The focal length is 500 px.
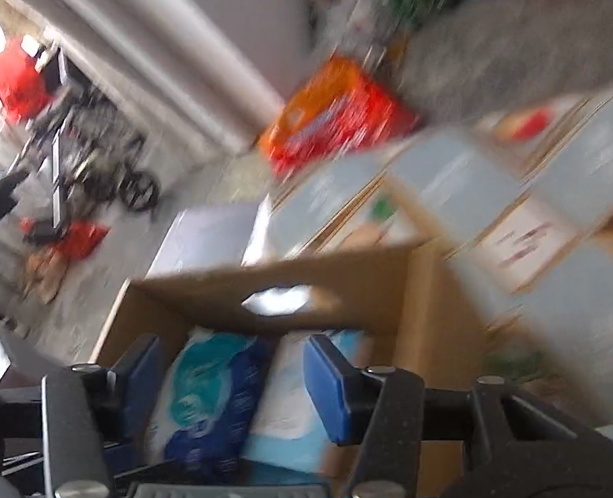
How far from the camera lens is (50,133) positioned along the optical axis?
1827mm

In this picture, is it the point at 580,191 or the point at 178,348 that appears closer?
the point at 580,191

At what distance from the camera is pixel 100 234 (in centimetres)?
207.0

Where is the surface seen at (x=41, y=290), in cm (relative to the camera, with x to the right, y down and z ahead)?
(-119.0, 20.0, 206.3)

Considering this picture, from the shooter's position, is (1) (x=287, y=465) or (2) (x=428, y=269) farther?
(1) (x=287, y=465)

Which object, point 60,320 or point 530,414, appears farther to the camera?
point 60,320

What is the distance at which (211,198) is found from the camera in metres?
1.724

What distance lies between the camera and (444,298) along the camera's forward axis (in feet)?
0.959

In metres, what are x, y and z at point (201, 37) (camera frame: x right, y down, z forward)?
(-0.306, -0.642, 1.416)

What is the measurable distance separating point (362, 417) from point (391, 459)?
0.029 metres

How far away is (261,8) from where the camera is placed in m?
1.525

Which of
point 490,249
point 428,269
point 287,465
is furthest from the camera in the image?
point 490,249

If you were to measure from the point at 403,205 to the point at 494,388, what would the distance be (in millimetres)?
412

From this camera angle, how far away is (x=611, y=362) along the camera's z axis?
0.298 metres

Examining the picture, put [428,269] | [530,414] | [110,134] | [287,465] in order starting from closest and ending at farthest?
1. [530,414]
2. [428,269]
3. [287,465]
4. [110,134]

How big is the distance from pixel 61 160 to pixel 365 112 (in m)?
1.093

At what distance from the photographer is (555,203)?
38.8 centimetres

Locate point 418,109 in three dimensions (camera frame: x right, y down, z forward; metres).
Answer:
(0.315, -0.377, 1.333)

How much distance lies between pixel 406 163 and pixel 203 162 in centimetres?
143.8

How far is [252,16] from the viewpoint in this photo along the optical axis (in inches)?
58.71

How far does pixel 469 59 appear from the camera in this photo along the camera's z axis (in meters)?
1.320

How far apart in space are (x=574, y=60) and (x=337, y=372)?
50.73 inches

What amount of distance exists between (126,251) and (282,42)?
3.240 ft
